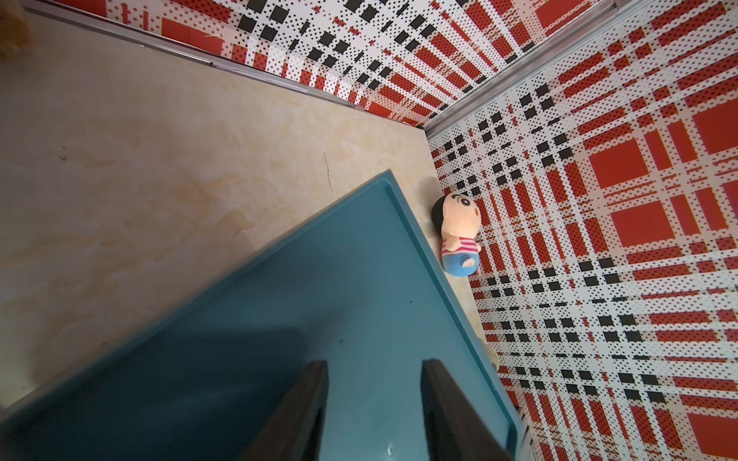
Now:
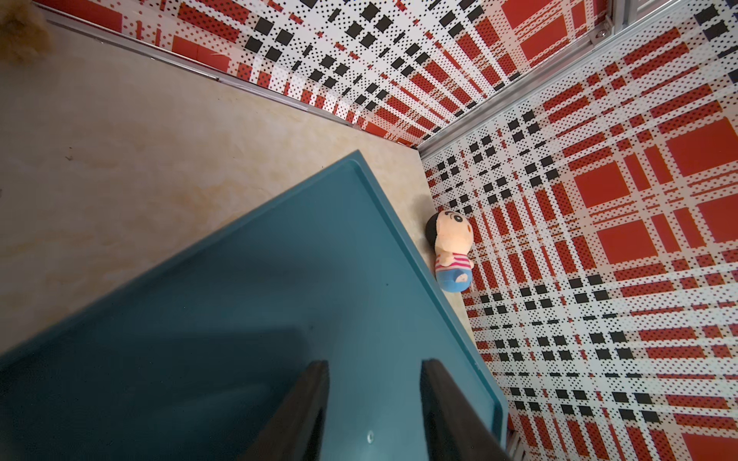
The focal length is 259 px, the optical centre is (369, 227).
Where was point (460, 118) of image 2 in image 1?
[468, 94]
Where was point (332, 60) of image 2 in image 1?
[331, 37]
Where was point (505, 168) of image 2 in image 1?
[516, 147]
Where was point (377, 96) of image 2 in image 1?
[380, 74]
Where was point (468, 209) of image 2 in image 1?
[476, 190]
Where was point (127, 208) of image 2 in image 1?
[127, 207]
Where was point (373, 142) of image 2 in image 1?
[376, 123]
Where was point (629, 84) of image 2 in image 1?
[655, 52]
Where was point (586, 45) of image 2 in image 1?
[609, 8]
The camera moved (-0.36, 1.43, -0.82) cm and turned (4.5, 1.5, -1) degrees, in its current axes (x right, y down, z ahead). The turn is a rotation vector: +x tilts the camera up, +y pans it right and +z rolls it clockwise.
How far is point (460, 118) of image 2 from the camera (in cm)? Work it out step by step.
Match in image 1: (468, 94)
Lens distortion: small, but non-square pixels can throw off triangulation
Depth by eye ~ 67.2 cm
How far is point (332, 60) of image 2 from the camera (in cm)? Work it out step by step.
Match in image 1: (331, 37)
Lens distortion: small, but non-square pixels can throw off triangulation
Depth by eye ~ 43.0 cm
